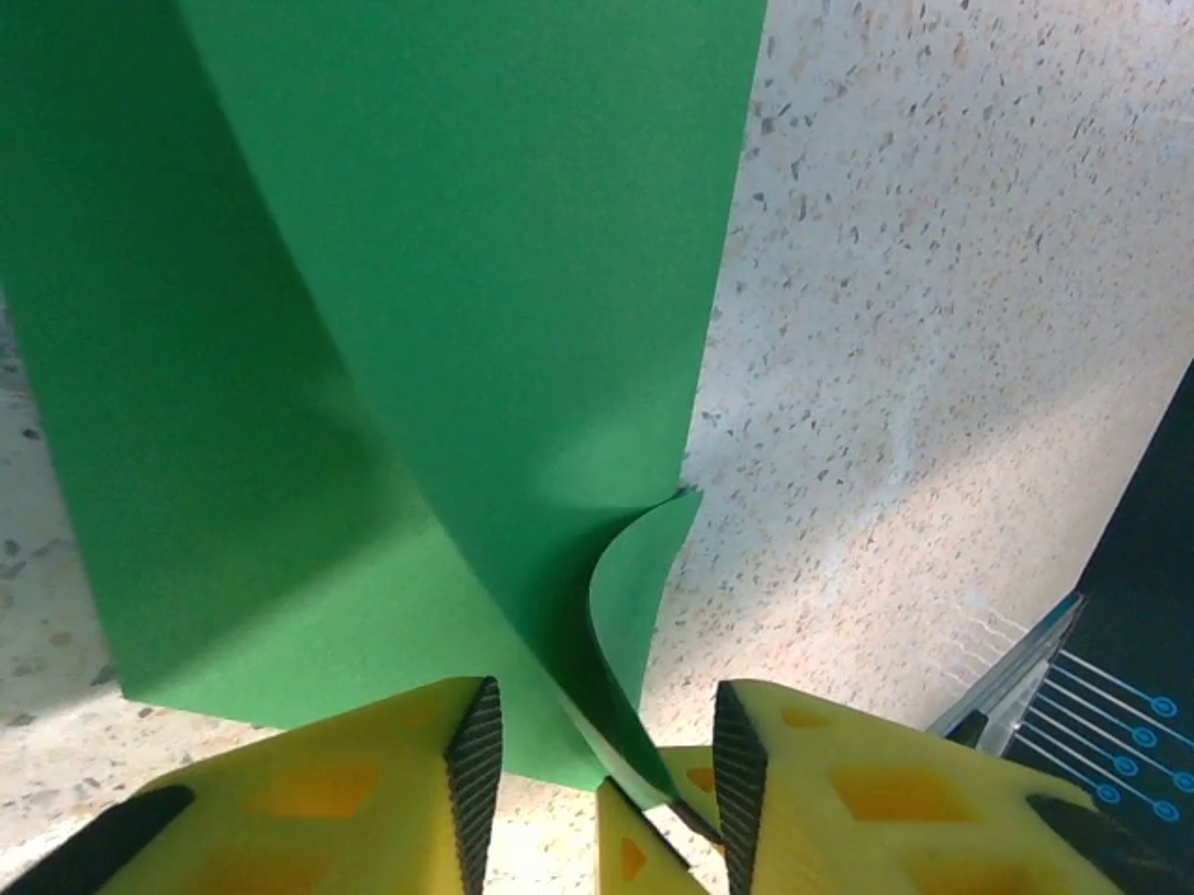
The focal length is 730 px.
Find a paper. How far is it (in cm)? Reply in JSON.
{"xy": [359, 302], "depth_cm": 8.6}
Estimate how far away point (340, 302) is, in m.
0.084
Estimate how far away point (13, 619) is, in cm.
7.7
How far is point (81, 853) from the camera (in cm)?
5.5
